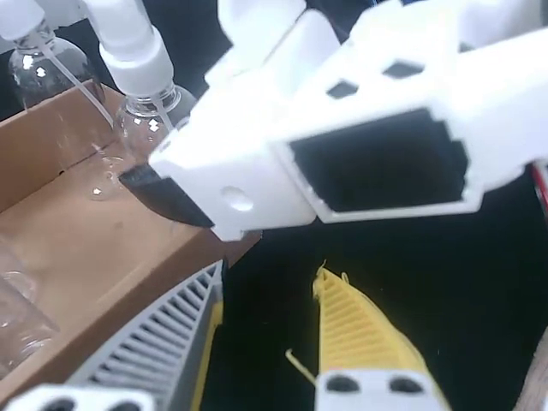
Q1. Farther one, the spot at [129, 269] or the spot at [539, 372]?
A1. The spot at [129, 269].

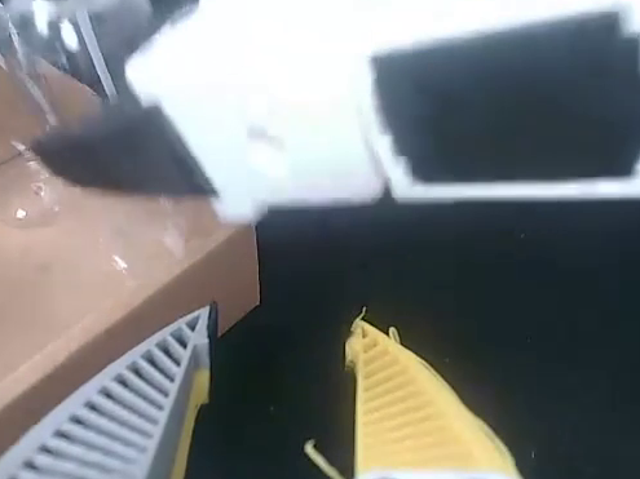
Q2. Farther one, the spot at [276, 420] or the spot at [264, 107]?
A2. The spot at [276, 420].

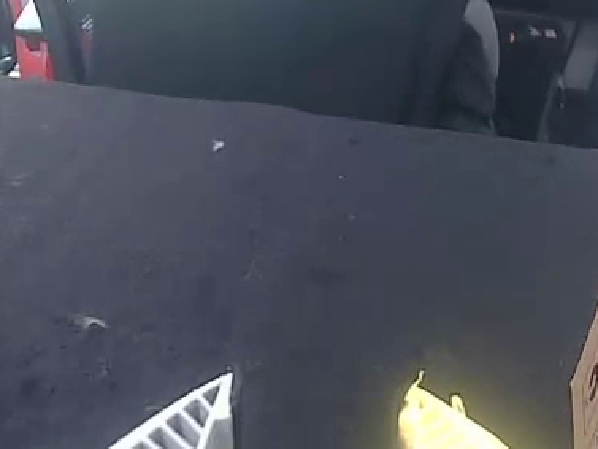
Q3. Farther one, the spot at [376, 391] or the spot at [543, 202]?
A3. The spot at [543, 202].

